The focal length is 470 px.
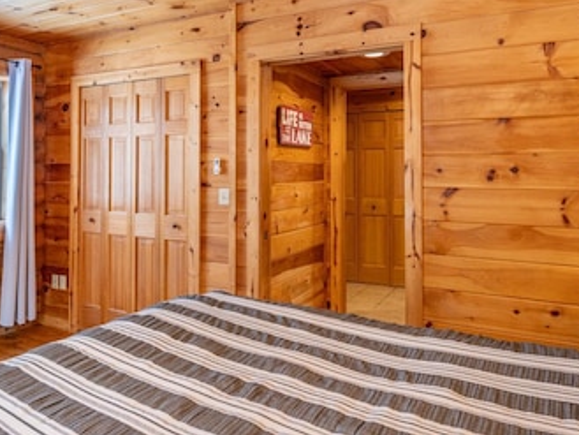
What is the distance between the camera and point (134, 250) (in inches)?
148

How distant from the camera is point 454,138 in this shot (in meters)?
2.53

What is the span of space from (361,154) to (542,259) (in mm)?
3509

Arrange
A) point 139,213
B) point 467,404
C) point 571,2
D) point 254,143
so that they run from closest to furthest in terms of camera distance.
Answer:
1. point 467,404
2. point 571,2
3. point 254,143
4. point 139,213

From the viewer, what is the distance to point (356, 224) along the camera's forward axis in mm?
5893

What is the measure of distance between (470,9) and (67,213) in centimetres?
352

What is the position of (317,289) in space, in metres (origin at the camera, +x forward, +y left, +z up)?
(4.28, -0.24, -0.61)

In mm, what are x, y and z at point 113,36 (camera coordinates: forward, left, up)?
(3699, 1438, 1487)

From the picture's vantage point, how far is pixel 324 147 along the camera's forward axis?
4.38 meters

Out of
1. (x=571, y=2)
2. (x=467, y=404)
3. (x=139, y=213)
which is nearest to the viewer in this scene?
(x=467, y=404)

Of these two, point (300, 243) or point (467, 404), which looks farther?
point (300, 243)

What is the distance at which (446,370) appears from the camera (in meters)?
1.44

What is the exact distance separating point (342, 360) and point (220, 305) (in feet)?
2.29

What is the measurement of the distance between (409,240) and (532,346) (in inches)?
43.8

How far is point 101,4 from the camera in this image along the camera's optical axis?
10.1 ft

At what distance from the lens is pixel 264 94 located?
3100 mm

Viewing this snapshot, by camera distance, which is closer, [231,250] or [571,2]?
[571,2]

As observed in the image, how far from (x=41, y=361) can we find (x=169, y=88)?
250 cm

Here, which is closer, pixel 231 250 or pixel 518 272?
pixel 518 272

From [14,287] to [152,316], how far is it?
8.38 ft

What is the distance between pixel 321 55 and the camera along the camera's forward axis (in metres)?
2.85

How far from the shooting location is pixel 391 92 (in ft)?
18.0

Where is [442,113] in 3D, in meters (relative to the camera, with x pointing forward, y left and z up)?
(2.54, -0.83, 0.57)
